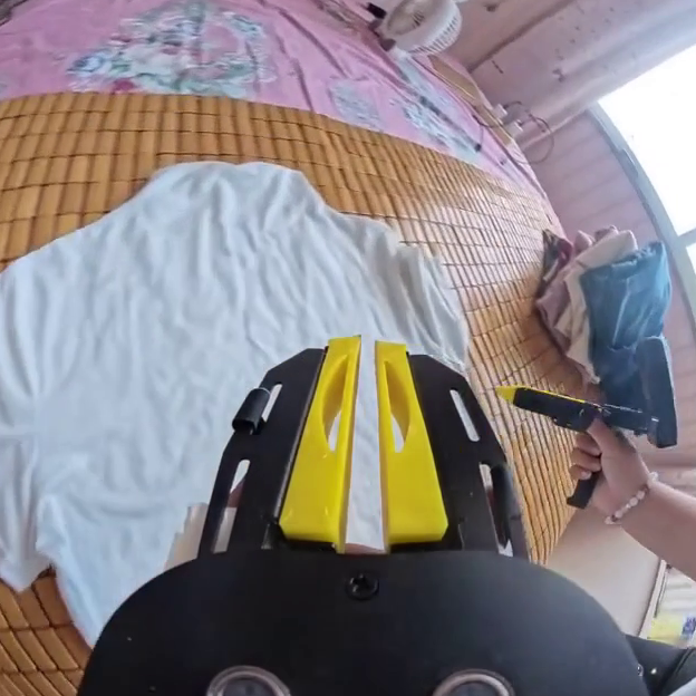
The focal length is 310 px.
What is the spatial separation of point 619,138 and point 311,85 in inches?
72.17

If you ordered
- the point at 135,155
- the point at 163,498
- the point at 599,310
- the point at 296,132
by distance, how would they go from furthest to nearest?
the point at 599,310, the point at 296,132, the point at 135,155, the point at 163,498

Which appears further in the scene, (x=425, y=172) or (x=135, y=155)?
(x=425, y=172)

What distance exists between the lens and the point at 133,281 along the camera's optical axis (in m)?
0.242

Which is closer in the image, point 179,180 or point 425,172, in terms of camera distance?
point 179,180

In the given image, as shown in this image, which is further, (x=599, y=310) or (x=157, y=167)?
(x=599, y=310)

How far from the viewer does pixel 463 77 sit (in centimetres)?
102.2

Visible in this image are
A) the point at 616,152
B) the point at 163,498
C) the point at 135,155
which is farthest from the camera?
the point at 616,152

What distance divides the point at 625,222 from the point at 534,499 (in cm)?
157.3

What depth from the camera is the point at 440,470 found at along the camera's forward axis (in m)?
0.072

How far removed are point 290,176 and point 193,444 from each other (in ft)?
1.023

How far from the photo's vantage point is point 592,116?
1.075 meters

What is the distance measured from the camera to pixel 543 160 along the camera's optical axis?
1.379 m

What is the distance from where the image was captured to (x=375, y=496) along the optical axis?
0.309 m

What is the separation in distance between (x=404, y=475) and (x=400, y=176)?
55.0cm

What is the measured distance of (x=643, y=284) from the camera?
0.473 m

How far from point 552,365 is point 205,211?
0.717 meters

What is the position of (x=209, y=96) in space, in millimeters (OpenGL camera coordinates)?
(-207, 355, -340)

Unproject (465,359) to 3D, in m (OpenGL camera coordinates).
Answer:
(0.176, -0.018, -0.450)

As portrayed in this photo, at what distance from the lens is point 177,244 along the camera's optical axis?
27.1cm

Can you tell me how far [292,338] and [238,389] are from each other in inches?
3.03

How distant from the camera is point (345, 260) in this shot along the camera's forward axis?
38.0cm

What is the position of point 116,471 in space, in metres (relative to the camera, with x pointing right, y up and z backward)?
(-0.183, -0.096, -0.199)
